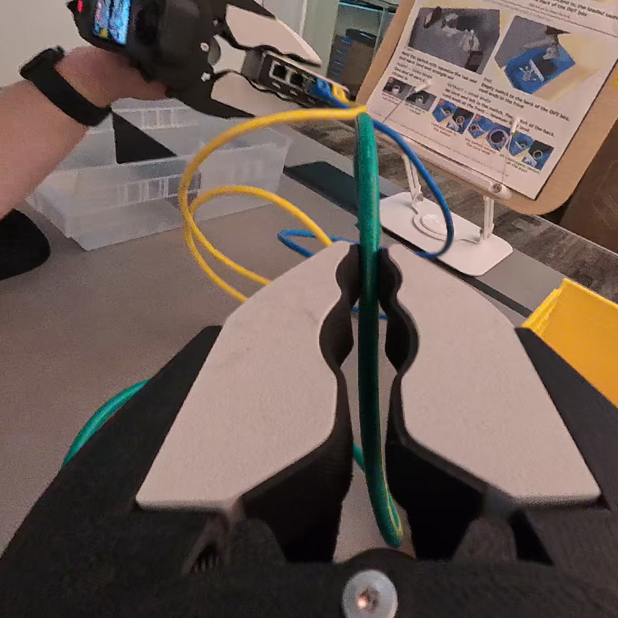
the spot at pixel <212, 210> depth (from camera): 63.1cm
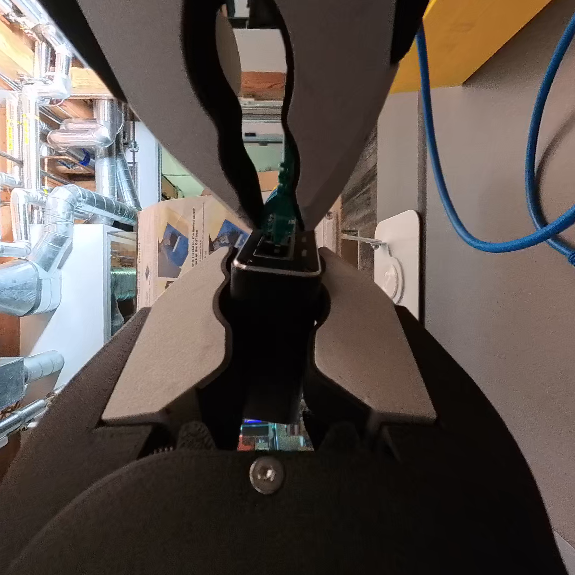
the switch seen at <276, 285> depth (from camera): 8.7cm
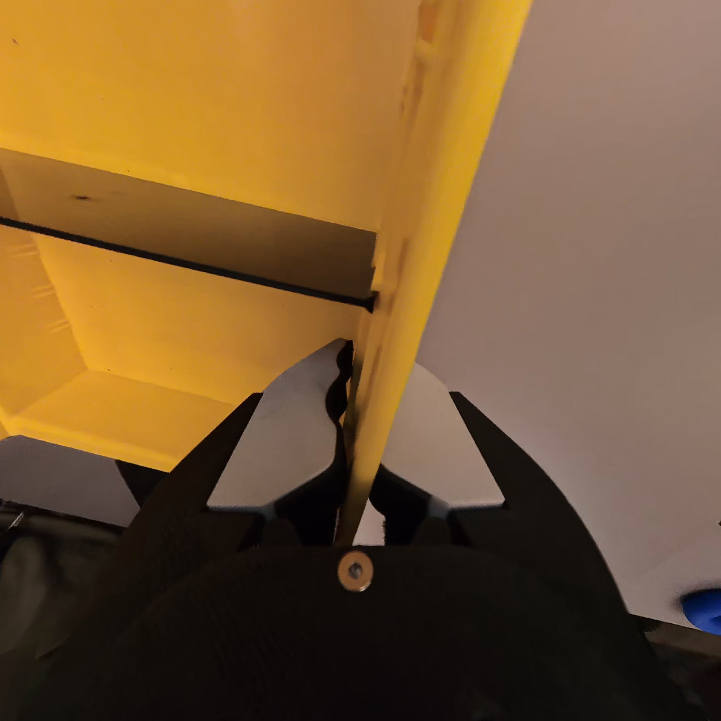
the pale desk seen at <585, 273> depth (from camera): 13.3cm
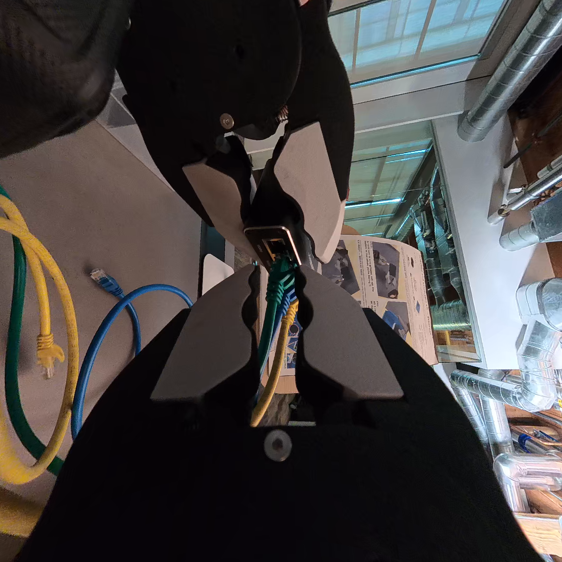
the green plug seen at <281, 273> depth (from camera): 14.4cm
